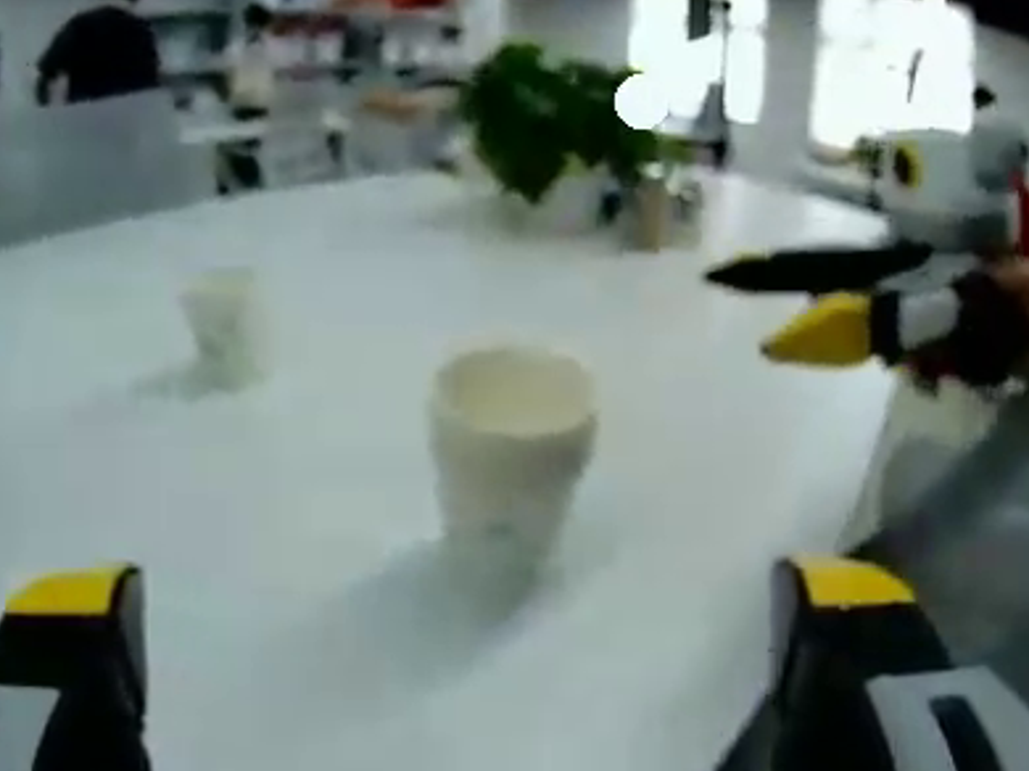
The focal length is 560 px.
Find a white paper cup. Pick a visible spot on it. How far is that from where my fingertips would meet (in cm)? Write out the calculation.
Where the fingertips would meet: at (431, 547), depth ≈ 12.4 cm
White paper cup: at (510, 407), depth ≈ 24.9 cm
Forward = object depth - fingertip depth = 24.9 - 12.4 = 12.5 cm
Right of the fingertips ≈ 3.3 cm
Down from the fingertips ≈ -1.6 cm
Distance = √(forward² + right² + down²) = √(12.5² + 3.3² + (-1.6)²) = 13.0 cm
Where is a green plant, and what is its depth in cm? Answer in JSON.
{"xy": [539, 114], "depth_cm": 74.0}
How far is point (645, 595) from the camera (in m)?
0.253
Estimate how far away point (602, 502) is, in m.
0.321
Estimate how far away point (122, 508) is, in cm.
29.5
